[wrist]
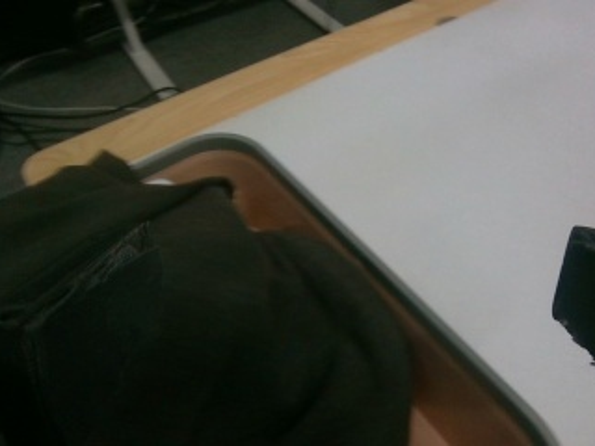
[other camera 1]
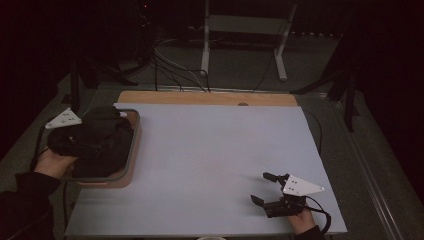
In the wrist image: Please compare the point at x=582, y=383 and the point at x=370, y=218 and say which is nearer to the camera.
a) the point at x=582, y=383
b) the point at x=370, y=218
a
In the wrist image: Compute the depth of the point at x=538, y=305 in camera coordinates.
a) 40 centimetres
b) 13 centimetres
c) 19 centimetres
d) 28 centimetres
d
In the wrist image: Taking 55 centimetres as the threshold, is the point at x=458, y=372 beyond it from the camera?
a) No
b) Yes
a
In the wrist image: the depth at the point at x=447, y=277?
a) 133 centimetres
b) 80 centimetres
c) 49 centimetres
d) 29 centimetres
d
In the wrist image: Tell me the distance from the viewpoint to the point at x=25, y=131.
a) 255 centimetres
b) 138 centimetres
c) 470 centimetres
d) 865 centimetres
b
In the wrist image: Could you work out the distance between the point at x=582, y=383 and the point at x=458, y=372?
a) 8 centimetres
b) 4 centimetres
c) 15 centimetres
a
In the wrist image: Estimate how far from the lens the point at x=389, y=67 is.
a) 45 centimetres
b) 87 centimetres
a
